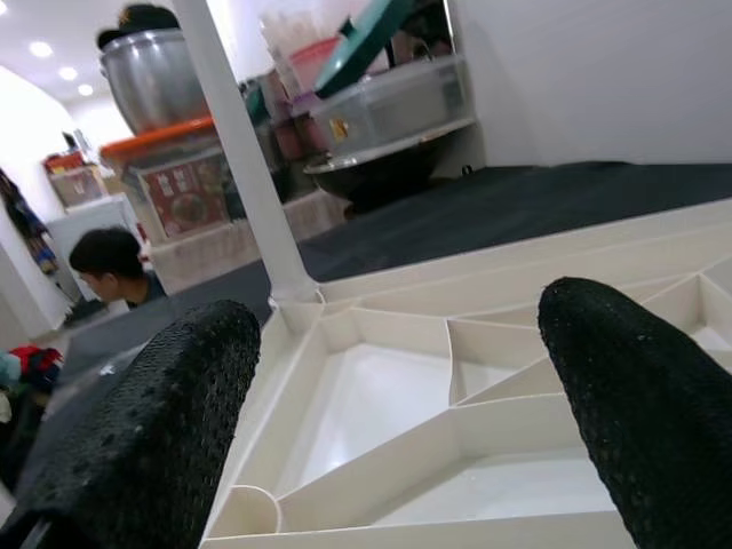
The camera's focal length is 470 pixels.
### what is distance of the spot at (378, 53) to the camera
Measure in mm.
912

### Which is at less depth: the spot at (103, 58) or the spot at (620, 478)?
spot at (620, 478)

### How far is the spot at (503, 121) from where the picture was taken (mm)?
924

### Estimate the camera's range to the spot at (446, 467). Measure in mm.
231

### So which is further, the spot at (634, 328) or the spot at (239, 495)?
spot at (239, 495)

